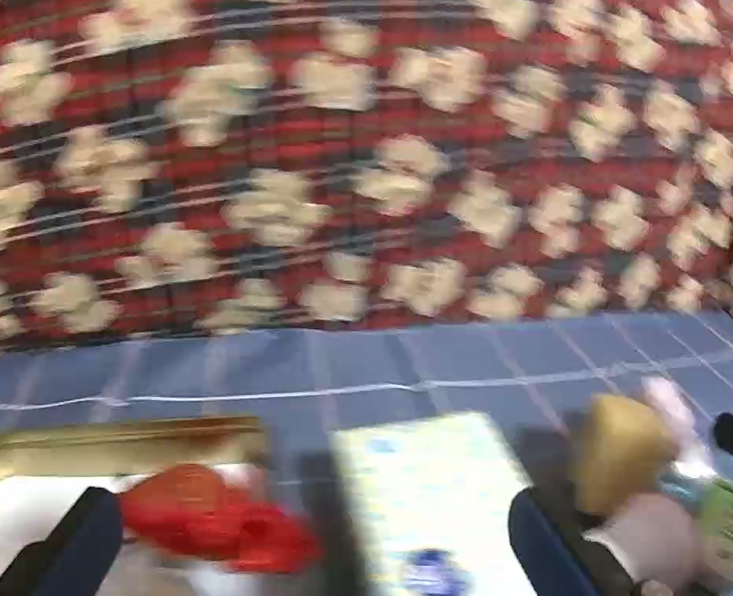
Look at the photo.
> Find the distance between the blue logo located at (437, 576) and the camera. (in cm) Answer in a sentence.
Judging by eye, the blue logo located at (437, 576) is 16.9 cm from the camera.
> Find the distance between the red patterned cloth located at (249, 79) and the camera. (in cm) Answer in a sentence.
Judging by eye, the red patterned cloth located at (249, 79) is 32.7 cm from the camera.
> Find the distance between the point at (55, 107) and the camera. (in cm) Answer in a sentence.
Judging by eye, the point at (55, 107) is 28.6 cm from the camera.
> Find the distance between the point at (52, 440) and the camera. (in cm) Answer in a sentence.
Judging by eye, the point at (52, 440) is 23.3 cm from the camera.
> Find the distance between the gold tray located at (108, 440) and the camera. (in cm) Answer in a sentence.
Judging by eye, the gold tray located at (108, 440) is 24.5 cm from the camera.
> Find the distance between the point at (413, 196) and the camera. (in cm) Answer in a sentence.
Judging by eye, the point at (413, 196) is 41.7 cm from the camera.
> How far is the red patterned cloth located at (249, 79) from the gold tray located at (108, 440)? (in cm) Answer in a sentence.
As the crow flies, the red patterned cloth located at (249, 79) to the gold tray located at (108, 440) is 27.0 cm.
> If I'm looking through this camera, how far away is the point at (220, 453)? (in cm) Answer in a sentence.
From the lens, the point at (220, 453) is about 26.7 cm away.
